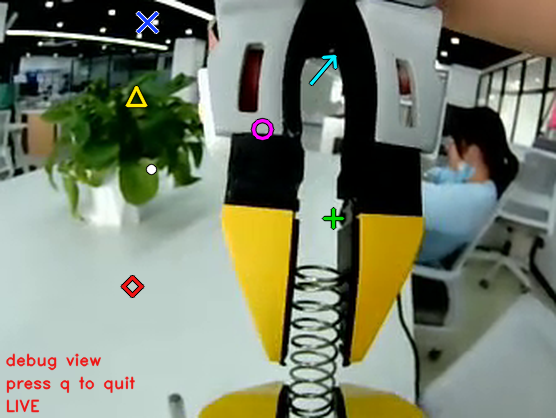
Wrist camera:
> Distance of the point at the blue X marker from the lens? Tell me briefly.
Maybe 5.454 metres.
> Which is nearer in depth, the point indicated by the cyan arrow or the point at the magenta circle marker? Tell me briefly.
It's the point at the magenta circle marker.
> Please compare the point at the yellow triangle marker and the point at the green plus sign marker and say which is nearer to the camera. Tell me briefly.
The closer one is the point at the yellow triangle marker.
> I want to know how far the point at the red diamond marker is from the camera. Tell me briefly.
That's 0.466 metres.
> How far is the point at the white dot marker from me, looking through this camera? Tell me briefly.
Somewhere near 0.594 metres.
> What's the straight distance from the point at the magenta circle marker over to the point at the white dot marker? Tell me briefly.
Roughly 0.540 metres.
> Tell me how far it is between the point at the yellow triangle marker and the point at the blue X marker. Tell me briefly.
6.191 metres or so.
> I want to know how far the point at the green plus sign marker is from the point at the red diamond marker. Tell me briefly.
Roughly 0.511 metres in a straight line.
